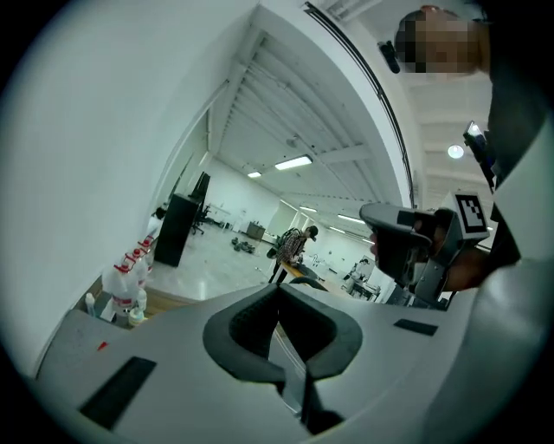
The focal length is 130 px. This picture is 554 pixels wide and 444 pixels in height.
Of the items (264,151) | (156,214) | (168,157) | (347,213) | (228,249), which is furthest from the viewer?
(347,213)

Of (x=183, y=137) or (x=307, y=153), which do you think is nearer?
(x=183, y=137)

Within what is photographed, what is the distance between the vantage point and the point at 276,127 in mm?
2132

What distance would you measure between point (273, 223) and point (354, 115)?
15.095 feet

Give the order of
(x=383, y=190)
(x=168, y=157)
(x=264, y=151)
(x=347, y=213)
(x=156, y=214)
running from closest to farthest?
1. (x=168, y=157)
2. (x=156, y=214)
3. (x=383, y=190)
4. (x=264, y=151)
5. (x=347, y=213)

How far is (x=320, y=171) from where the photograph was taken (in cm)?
298.5

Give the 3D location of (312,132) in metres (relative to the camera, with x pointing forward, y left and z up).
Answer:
(1.870, -0.609, 1.481)

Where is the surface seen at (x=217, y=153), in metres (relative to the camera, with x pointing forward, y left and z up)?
(4.498, 2.271, 2.676)

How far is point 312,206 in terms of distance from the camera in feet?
17.740

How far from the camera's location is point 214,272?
2.183 meters

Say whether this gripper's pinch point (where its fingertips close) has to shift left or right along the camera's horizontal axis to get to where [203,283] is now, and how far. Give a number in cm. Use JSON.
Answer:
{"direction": "left", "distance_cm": 112.3}

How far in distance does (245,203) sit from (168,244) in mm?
3666

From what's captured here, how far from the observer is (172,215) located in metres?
1.561

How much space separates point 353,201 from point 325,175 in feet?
4.289

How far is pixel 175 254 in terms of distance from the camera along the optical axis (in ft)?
5.447

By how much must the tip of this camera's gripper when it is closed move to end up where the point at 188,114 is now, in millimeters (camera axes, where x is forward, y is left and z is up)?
(853, 913, 1165)

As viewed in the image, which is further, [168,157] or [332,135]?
[332,135]

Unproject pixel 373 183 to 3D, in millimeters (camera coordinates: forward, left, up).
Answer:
(2312, -2045, 805)

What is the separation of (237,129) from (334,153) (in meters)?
2.309

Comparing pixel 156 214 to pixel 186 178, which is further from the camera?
pixel 186 178

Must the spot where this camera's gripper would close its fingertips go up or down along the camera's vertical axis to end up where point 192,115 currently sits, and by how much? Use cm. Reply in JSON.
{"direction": "up", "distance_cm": 125.8}

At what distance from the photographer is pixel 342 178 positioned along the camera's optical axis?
277.8 centimetres

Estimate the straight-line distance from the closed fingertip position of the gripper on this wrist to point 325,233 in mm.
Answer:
6553

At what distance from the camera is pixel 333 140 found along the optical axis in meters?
1.832

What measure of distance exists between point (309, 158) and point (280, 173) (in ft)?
7.127

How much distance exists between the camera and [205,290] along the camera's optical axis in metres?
1.633

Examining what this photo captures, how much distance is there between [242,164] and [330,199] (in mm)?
3491
